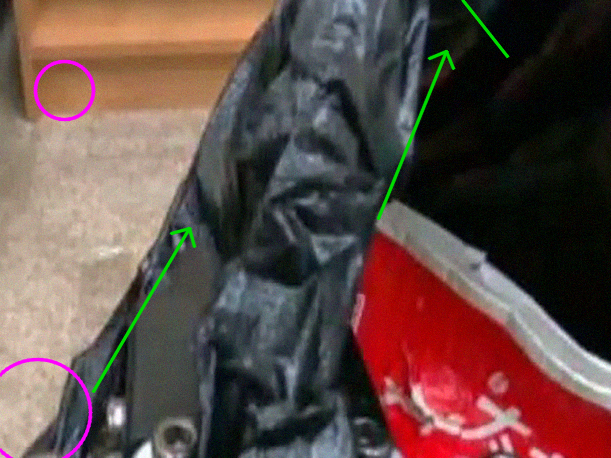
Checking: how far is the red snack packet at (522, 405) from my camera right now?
9.8 inches
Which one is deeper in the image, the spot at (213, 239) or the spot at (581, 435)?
The spot at (581, 435)
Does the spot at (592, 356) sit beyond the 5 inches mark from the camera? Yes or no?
Yes
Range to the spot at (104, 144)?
27.4 inches
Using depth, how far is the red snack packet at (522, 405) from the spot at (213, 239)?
6.4 inches
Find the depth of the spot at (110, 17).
29.4 inches
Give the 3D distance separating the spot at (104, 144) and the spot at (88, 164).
1.3 inches
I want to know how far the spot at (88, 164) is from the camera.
26.4 inches
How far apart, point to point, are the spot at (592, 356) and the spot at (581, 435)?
1.0 inches
